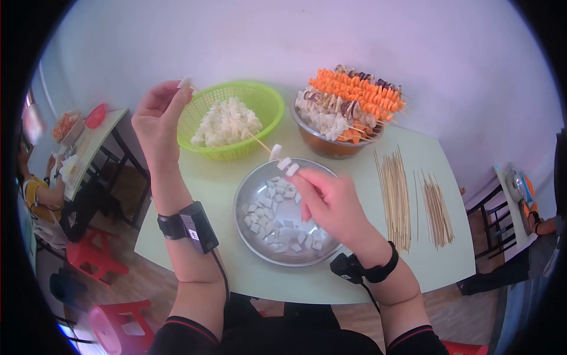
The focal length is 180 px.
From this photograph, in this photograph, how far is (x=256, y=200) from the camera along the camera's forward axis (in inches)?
15.46

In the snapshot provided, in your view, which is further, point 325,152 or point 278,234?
point 325,152

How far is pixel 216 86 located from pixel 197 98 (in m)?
0.073

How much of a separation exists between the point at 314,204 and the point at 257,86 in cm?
45.3

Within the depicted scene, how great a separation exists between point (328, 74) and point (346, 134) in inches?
6.80

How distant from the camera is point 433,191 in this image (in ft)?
1.498

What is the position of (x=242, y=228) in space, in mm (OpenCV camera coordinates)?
(-99, 106, 337)

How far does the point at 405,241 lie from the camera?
362 millimetres

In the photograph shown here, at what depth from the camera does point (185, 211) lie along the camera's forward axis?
0.190 m

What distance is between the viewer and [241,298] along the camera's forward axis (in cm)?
41.6

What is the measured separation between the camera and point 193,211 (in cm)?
18.9

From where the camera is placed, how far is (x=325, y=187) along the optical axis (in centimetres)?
20.9

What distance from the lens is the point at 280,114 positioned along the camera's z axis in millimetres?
439

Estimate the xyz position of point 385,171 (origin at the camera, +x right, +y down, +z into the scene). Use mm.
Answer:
(273, -9, 488)

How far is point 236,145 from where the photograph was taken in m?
0.385

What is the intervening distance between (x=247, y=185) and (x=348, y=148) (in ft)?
0.878

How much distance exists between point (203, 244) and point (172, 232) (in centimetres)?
4.9

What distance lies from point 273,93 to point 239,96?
13.0cm

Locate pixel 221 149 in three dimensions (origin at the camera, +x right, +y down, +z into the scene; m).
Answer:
(-0.152, -0.052, 0.362)
